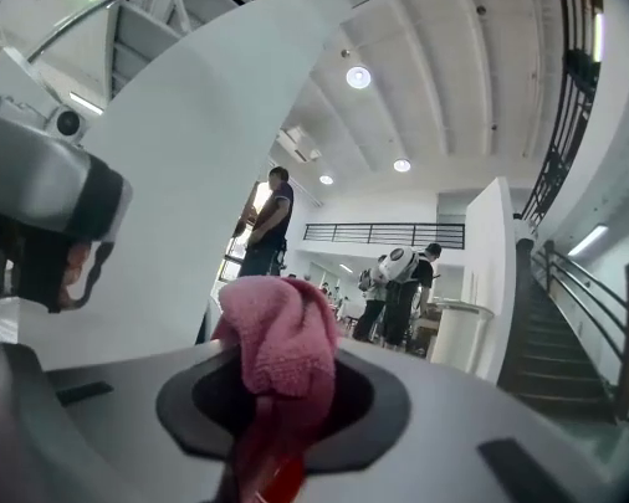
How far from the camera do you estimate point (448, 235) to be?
4937 millimetres

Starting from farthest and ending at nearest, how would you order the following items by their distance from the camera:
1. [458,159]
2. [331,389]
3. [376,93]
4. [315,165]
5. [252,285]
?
[315,165], [458,159], [376,93], [252,285], [331,389]

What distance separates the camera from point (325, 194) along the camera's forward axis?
739.8 cm

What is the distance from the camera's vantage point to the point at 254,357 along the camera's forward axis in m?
0.071

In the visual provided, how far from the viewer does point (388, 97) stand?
12.492 feet

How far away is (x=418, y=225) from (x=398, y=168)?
6.293 feet

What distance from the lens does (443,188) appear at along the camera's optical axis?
5136mm

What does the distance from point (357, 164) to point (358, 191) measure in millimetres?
994

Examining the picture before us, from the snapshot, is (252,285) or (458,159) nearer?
(252,285)

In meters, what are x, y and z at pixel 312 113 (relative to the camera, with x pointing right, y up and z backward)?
(0.019, 4.088, -4.788)

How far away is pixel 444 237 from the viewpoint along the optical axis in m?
4.975

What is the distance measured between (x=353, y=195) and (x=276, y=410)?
717.4 cm

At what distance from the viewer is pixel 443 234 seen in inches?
197.47

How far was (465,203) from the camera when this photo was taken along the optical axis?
4970mm

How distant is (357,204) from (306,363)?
6.897 meters

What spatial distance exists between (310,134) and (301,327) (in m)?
6.707

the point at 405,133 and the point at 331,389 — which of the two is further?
the point at 405,133

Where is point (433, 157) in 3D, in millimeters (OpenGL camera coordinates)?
(3804, 2912, -5072)

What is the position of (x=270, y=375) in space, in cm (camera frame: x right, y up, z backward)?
(-1.6, -4.8, -6.4)

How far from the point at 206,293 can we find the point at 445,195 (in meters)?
6.946

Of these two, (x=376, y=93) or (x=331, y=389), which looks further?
(x=376, y=93)

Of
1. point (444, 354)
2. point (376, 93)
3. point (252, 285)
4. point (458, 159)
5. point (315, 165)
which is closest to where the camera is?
point (252, 285)

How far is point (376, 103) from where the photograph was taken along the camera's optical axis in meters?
4.046
